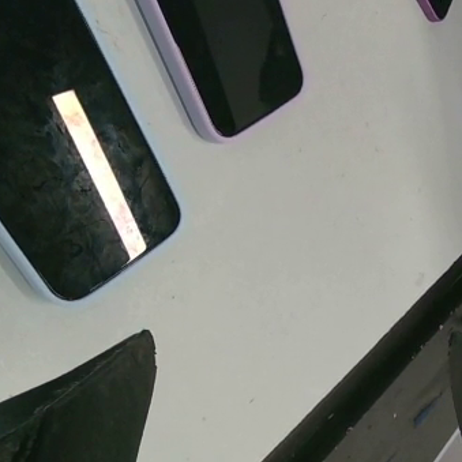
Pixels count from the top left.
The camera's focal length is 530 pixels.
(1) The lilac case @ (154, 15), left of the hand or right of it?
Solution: left
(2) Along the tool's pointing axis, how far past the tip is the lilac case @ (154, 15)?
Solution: 15.5 cm
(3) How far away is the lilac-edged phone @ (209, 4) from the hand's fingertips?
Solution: 18.0 cm
